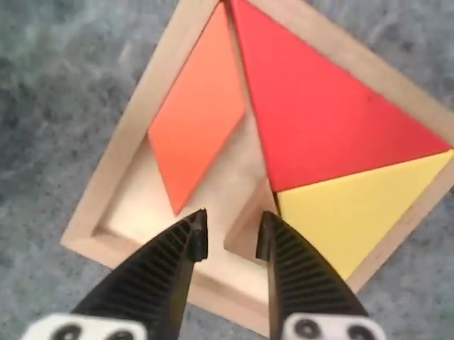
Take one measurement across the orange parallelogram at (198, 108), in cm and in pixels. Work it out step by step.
Physical span ≈ 2.5 cm
Opposite edges: (169, 92), (233, 128)
Apparent span = sqrt((233 - 169)^2 + (128 - 92)^2) = 73 px
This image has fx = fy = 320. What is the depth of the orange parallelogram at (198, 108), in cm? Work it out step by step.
Distance = focal length * physical span / apparent span = 320 * 2.5 / 73 = 11.0 cm
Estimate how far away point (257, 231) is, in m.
0.134
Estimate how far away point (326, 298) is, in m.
0.084
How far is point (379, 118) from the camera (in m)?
0.113
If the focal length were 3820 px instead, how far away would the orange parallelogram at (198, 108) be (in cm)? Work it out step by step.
Distance = focal length * physical span / apparent span = 3820 * 2.5 / 73 = 130.8 cm
